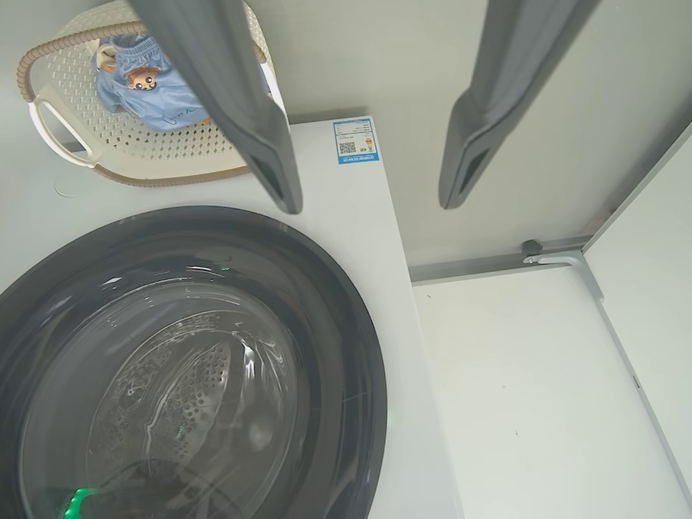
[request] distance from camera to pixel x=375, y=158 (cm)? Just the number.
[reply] 55.9
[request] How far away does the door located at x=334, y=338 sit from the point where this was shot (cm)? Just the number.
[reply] 39.7
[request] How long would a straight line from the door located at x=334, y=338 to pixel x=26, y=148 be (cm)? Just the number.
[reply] 65.7
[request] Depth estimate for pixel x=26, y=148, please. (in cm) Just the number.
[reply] 65.1
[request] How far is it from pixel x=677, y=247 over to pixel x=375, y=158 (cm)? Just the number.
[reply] 68.7
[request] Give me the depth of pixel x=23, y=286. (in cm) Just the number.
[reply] 43.5
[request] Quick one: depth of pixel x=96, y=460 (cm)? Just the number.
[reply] 39.9
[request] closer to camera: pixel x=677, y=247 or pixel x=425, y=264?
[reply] pixel x=677, y=247
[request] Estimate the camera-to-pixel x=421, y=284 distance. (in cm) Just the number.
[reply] 105.6
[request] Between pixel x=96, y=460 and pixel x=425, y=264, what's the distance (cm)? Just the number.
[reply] 92.0
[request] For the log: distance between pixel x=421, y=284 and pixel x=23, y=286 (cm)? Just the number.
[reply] 86.3
